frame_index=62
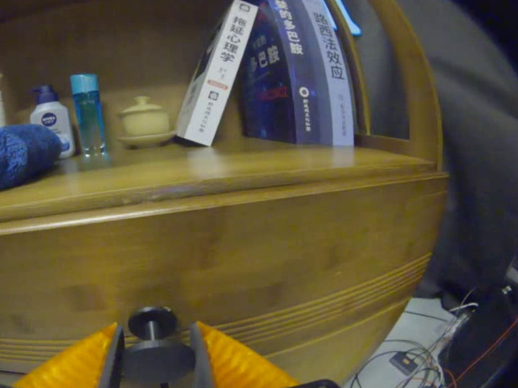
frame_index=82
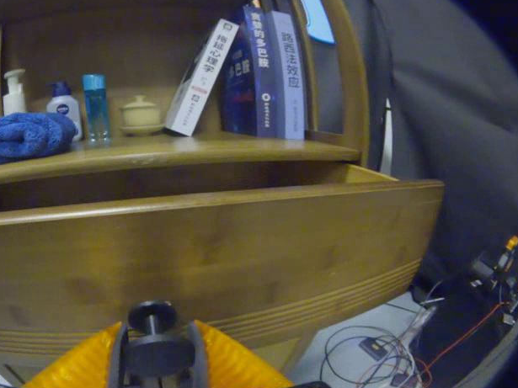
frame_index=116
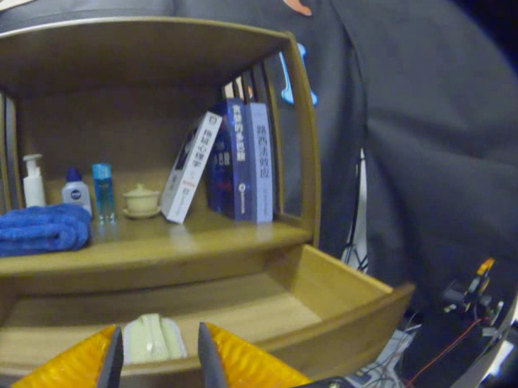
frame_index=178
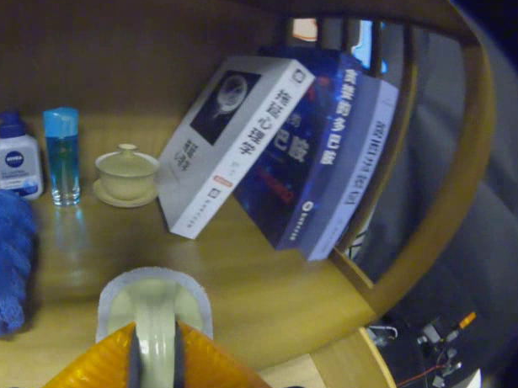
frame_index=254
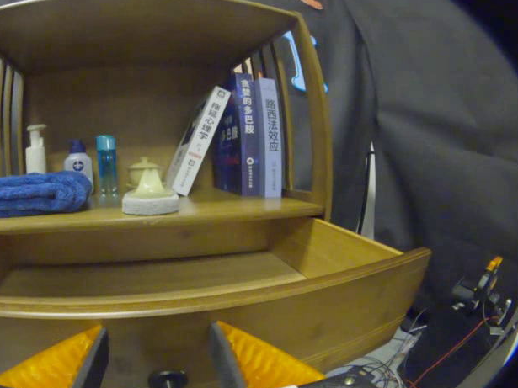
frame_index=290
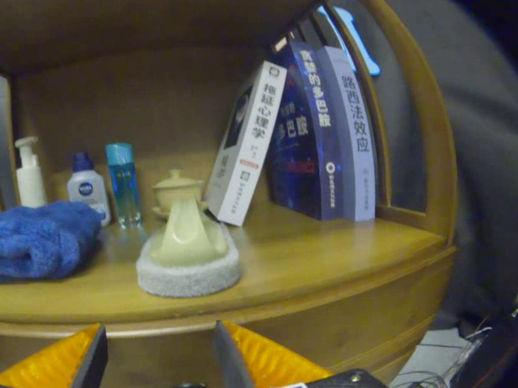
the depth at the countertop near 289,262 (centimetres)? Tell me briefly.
Roughly 21.7 centimetres.
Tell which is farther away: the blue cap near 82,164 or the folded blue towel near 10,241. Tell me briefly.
The farther one is the blue cap.
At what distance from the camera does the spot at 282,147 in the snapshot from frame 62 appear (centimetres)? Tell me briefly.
28.3 centimetres or so.
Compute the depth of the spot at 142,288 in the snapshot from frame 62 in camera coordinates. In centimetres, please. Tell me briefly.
I'd say 11.9 centimetres.
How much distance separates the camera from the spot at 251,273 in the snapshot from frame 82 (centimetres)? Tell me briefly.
Roughly 14.8 centimetres from the viewpoint.
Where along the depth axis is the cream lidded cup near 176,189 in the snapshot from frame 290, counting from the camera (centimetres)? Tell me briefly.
Depth: 37.3 centimetres.
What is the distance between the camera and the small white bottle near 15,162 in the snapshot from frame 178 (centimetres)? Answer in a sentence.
The camera is 23.1 centimetres from the small white bottle near 15,162 in the snapshot from frame 178.
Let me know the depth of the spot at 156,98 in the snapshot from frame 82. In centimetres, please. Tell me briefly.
Estimated at 52.3 centimetres.
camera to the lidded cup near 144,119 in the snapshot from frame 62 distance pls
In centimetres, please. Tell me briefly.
Somewhere near 33.2 centimetres.
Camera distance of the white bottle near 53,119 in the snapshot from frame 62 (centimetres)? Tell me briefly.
It's roughly 30.6 centimetres from the lens.
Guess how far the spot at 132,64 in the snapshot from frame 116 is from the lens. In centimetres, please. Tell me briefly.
46.3 centimetres from the camera.
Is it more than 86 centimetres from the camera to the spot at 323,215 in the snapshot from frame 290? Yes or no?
No.
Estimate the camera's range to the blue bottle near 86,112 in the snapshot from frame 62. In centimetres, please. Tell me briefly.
I'd estimate 31.6 centimetres.
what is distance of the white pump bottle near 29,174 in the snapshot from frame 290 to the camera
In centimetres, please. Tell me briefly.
It's roughly 31.6 centimetres from the lens.
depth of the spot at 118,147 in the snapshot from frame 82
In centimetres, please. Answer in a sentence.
The camera is 28.1 centimetres from the spot at 118,147 in the snapshot from frame 82.
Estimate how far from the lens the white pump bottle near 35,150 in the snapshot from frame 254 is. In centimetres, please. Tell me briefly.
Looks like 42.3 centimetres.
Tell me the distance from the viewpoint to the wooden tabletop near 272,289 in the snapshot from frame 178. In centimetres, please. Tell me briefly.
26.9 centimetres or so.
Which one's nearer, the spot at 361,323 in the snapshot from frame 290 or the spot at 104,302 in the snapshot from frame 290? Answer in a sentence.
The spot at 104,302 in the snapshot from frame 290 is nearer the lens.
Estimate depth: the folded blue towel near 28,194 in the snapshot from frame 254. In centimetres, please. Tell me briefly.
Its depth is about 26.2 centimetres.
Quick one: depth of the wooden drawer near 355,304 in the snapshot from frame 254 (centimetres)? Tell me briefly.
Estimated at 19.3 centimetres.
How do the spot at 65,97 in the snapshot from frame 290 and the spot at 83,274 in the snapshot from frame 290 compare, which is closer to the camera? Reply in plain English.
The spot at 83,274 in the snapshot from frame 290, I think.
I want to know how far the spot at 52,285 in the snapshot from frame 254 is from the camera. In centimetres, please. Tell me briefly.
I'd estimate 28.4 centimetres.
